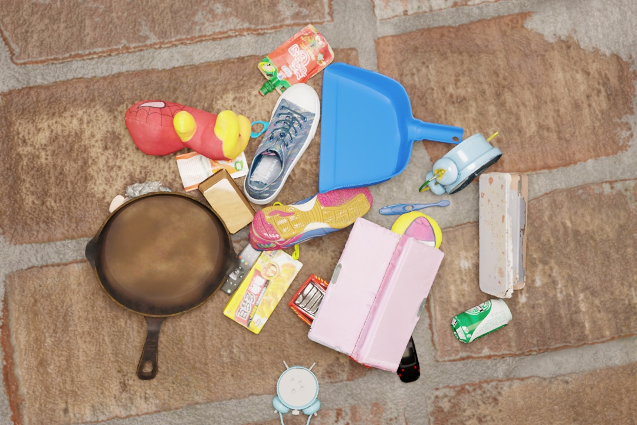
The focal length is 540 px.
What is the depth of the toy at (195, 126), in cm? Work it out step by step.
Endpoints: (125, 125), (251, 134)
Physical size ≈ 21.7 cm
Size in the image = √((251 − 125)² + (134 − 125)²) = 126 px
Depth = focal length × physical size ÷ size in the image = 540 × 21.7 ÷ 126 = 93.0 cm
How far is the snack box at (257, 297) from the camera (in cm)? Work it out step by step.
Endpoints: (286, 253), (239, 324)
Physical size ≈ 15.4 cm
Size in the image = √((286 − 239)² + (324 − 253)²) = 85 px
Depth = focal length × physical size ÷ size in the image = 540 × 15.4 ÷ 85 = 97.8 cm
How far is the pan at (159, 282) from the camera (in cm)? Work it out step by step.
Endpoints: (231, 241), (136, 370)
Physical size ≈ 27.9 cm
Size in the image = √((231 − 136)² + (370 − 241)²) = 160 px
Depth = focal length × physical size ÷ size in the image = 540 × 27.9 ÷ 160 = 94.2 cm
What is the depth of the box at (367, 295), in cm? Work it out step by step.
Endpoints: (404, 235), (353, 360)
Physical size ≈ 23.0 cm
Size in the image = √((404 − 353)² + (360 − 235)²) = 135 px
Depth = focal length × physical size ÷ size in the image = 540 × 23.0 ÷ 135 = 92.0 cm
